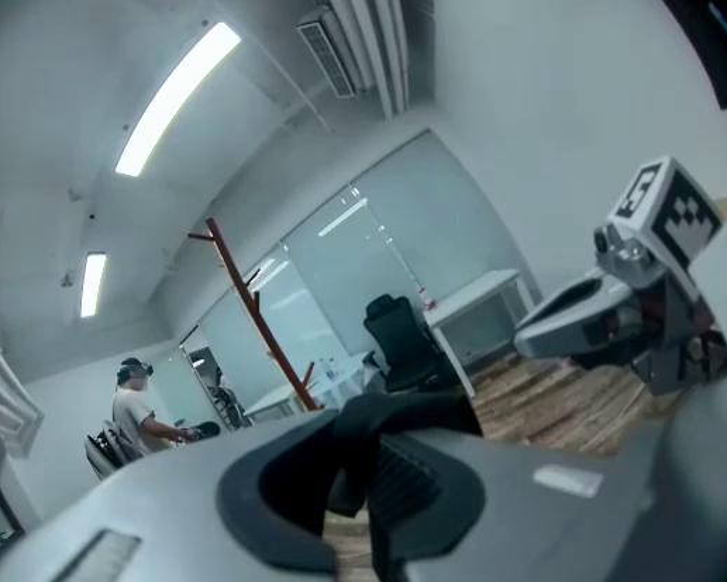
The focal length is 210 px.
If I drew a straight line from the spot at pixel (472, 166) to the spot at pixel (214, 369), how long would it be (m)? Best guess: 5.05 meters.
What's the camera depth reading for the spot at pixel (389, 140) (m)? Close to 2.23 meters.
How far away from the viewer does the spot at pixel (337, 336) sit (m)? Approximately 2.51 meters.
